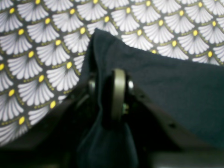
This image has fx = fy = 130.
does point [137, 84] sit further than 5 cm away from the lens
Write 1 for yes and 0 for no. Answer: 1
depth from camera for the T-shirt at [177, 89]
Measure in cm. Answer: 12.6 cm
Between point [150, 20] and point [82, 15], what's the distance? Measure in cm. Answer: 7.5 cm
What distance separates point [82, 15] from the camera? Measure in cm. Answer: 13.6 cm
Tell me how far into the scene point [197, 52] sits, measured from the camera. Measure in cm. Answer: 13.7 cm
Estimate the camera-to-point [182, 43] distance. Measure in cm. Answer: 13.8 cm
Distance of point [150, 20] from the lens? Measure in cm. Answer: 14.2 cm
